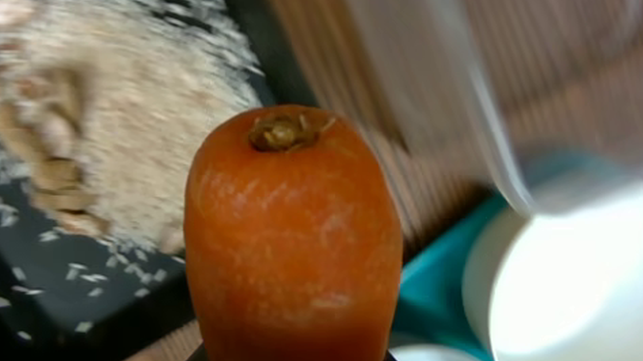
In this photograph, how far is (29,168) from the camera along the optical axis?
7.28 inches

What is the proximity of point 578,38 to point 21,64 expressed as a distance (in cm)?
27.7

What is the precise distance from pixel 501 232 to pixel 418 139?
6.1 cm

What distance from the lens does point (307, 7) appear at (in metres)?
0.216

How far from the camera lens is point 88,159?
19.0cm

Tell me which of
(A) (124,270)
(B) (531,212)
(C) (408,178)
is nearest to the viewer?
(B) (531,212)

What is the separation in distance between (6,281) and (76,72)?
0.340 feet

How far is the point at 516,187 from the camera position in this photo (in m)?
0.139

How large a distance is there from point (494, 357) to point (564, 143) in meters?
0.127

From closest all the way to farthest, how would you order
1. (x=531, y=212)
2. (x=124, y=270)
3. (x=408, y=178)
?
1. (x=531, y=212)
2. (x=124, y=270)
3. (x=408, y=178)

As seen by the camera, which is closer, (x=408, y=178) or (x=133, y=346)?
(x=133, y=346)

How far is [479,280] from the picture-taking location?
0.727 feet

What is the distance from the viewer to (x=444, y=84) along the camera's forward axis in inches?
5.89

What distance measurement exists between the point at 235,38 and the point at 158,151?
0.063 metres

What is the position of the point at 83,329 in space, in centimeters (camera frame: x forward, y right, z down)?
(20.5, -11.7, 7.3)

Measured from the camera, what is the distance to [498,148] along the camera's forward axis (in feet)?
0.452

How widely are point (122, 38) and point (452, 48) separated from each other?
139 millimetres

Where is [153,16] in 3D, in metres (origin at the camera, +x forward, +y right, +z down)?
(0.195, -0.075, -0.073)

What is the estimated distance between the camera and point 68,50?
0.184 metres

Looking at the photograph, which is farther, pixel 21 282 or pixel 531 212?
pixel 21 282

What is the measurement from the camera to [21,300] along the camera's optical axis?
0.197m

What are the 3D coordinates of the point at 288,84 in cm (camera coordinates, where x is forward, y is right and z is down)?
(19.7, -1.5, -4.2)

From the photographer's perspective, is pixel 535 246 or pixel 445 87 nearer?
pixel 445 87
